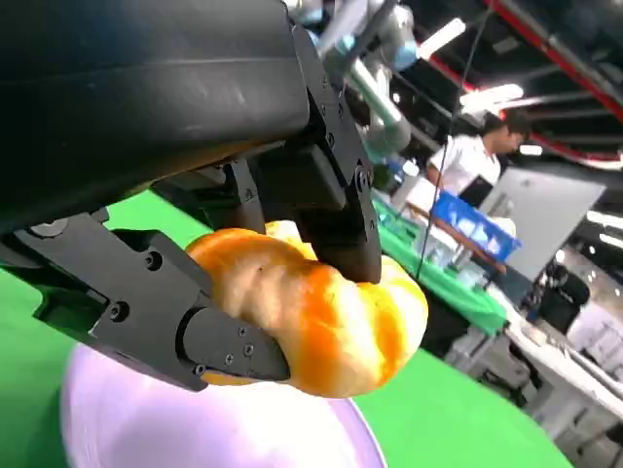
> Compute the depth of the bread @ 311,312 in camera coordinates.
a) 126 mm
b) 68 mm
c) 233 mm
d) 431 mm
a
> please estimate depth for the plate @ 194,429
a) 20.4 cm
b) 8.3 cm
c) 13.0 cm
a
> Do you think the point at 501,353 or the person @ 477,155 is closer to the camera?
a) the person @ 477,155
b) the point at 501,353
a
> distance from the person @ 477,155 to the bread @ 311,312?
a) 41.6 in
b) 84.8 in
b
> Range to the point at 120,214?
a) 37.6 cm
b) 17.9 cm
a
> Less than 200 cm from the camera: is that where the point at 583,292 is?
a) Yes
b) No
b
